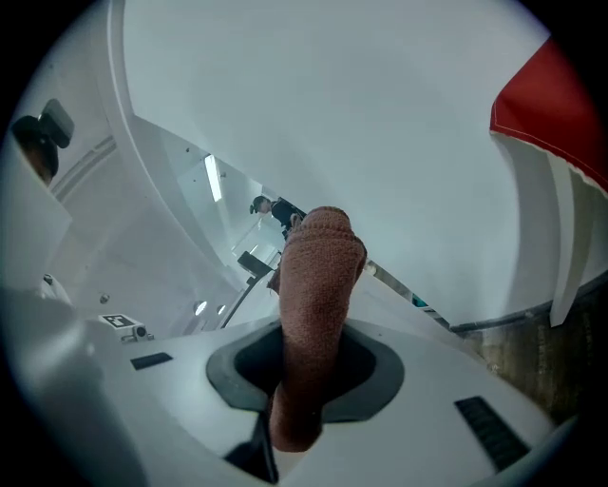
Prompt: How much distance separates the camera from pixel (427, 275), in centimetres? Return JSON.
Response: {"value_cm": 30.2}

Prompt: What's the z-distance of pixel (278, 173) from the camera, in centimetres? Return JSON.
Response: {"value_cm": 30.4}

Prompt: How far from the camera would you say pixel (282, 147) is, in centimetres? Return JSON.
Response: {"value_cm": 24.9}

